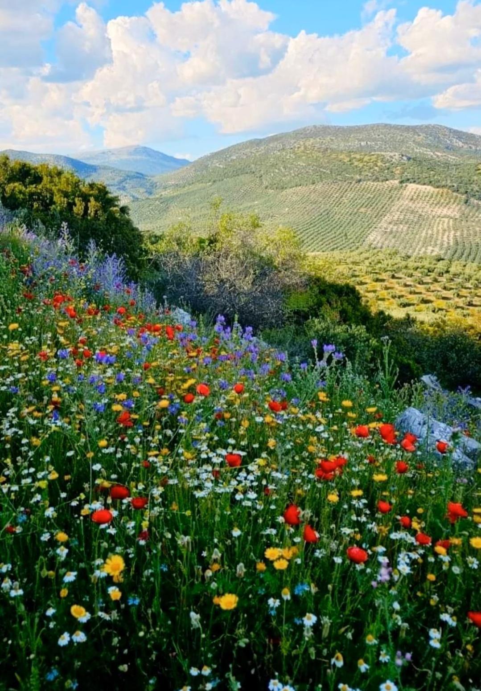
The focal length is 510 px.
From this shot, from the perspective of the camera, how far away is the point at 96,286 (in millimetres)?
8070

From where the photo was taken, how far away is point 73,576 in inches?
74.9

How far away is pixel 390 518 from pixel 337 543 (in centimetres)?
48

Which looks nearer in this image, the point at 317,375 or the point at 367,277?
the point at 317,375

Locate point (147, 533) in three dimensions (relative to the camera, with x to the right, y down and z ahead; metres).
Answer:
(-0.40, 0.82, 2.22)

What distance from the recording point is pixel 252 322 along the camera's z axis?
50.0ft

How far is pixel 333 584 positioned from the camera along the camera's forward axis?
2107mm

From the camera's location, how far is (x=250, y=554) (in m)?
2.22

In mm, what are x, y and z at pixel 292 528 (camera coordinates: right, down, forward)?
(233, 817, 2281)

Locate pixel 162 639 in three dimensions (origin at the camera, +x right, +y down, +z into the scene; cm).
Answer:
(-29, 108, 187)

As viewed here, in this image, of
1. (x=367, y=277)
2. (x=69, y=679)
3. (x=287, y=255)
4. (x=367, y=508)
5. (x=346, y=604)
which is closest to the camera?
(x=69, y=679)

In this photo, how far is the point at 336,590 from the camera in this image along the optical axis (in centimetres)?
203

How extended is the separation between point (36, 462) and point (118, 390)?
1.10m

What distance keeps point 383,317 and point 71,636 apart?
78.1 feet

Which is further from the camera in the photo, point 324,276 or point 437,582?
point 324,276

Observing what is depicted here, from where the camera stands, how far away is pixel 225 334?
6.04 meters

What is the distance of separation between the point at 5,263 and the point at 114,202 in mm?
11776

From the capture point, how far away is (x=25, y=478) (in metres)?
2.81

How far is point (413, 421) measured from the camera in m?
4.95

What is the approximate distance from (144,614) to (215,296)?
1323 cm

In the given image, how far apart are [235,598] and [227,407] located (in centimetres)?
213

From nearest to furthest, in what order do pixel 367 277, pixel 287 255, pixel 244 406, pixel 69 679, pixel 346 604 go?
pixel 69 679 < pixel 346 604 < pixel 244 406 < pixel 287 255 < pixel 367 277

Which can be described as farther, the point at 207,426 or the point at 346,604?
the point at 207,426
